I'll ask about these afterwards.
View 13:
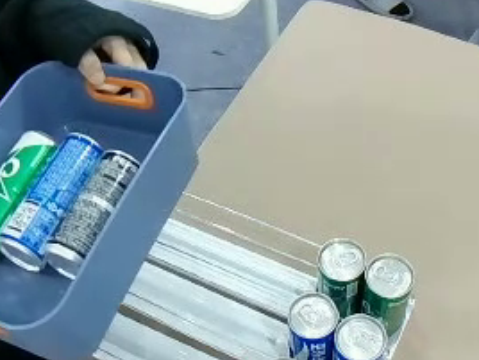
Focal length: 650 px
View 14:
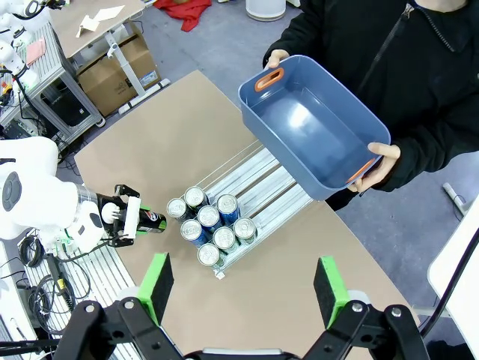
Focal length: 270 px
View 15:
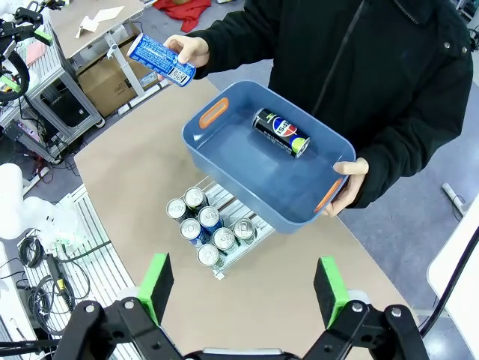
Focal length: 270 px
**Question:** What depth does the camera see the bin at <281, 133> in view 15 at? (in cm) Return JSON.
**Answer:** {"value_cm": 52.4}

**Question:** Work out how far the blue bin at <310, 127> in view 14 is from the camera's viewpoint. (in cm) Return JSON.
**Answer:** {"value_cm": 58.7}

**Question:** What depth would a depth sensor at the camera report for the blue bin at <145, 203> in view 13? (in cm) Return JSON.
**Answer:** {"value_cm": 59.7}

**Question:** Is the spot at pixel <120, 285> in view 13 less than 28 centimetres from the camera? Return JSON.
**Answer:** {"value": false}

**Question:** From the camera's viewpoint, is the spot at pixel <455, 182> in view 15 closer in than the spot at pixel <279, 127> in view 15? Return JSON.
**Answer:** {"value": false}

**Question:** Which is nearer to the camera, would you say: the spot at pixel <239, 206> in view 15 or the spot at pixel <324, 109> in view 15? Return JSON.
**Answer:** {"value": "spot at pixel <324, 109> in view 15"}

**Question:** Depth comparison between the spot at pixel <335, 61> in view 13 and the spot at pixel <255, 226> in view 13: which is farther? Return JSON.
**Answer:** {"value": "spot at pixel <335, 61> in view 13"}

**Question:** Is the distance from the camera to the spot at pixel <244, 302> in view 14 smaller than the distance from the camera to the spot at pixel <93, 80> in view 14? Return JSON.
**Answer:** {"value": true}

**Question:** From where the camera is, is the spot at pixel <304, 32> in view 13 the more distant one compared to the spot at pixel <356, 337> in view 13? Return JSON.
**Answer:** {"value": true}

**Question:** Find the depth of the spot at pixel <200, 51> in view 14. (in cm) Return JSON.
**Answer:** {"value_cm": 218.6}

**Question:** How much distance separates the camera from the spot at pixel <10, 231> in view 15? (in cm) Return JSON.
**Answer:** {"value_cm": 60.0}

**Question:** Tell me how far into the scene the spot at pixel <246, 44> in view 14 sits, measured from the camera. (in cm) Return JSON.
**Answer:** {"value_cm": 217.5}

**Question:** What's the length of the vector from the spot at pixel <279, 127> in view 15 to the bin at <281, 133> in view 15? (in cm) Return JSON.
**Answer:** {"value_cm": 1.5}

